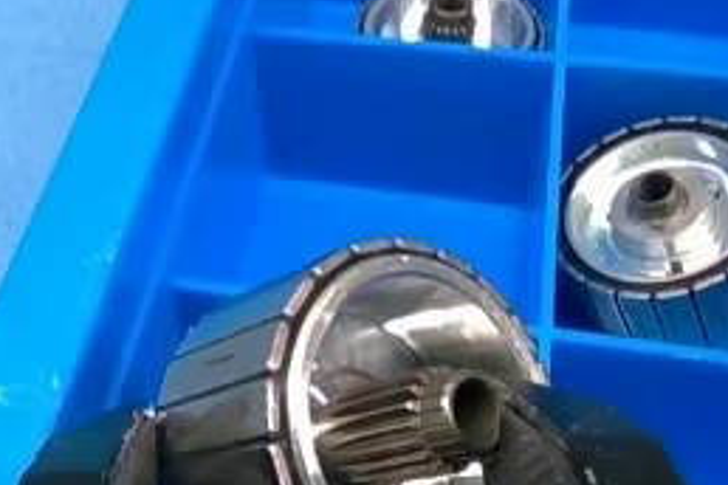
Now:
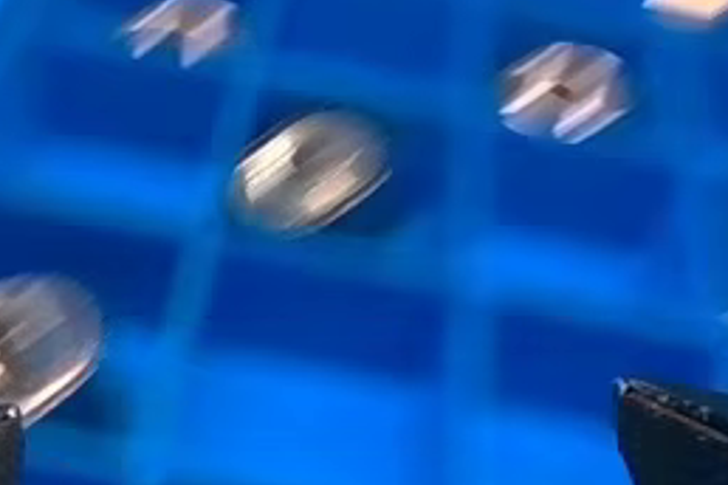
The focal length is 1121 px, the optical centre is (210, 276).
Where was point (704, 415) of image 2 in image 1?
on the gripper
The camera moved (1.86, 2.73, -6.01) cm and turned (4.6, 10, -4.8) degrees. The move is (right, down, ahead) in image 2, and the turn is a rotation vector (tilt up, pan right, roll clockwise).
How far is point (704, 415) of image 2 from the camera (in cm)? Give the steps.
Same point in image 1: it moves with the camera, so can't triangulate
Depth by eye ≈ 9.1 cm
